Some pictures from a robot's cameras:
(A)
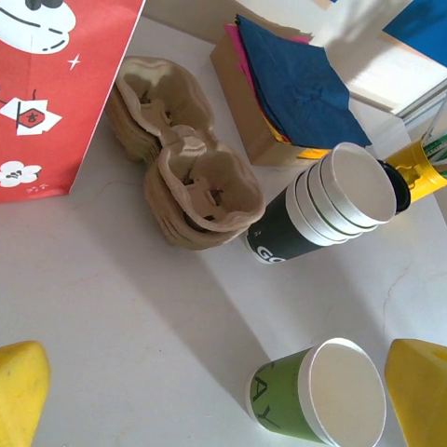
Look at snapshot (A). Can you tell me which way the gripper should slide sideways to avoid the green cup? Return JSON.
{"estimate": "left"}
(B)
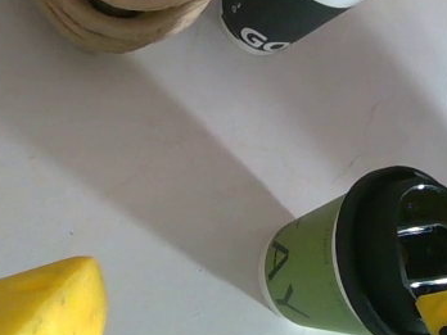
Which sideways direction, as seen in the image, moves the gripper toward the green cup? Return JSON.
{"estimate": "right"}
